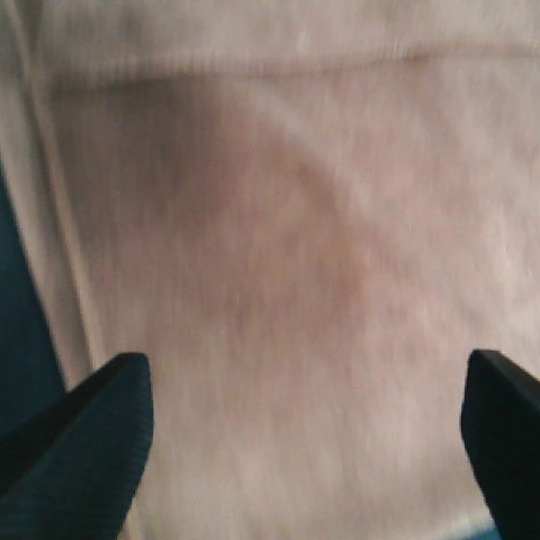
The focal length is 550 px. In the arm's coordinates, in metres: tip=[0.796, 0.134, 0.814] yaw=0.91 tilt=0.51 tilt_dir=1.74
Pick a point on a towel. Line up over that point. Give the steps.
Towel: at (332, 282)
Going straight down, the gripper lands at: (224, 338)
Offset right in the image ≈ 0.040 m
Offset up in the image ≈ 0.018 m
Image right, in the arm's axes = (cos(yaw), sin(yaw)) = (cos(0.91), sin(0.91)) = (0.614, 0.790)
Image up, in the arm's axes = (-sin(yaw), cos(yaw)) = (-0.790, 0.614)
Move = offset right × image right + offset up × image up = 0.040 × (0.614, 0.790) + 0.018 × (-0.790, 0.614) = (0.010, 0.043) m
New position = tip + move = (0.796, 0.134) + (0.010, 0.043) = (0.806, 0.177) m
Length of the move = √(0.010² + 0.043²) = 0.044 m
Already lined up (within 0.02 m)? 0.044 ≥ 0.02, so no
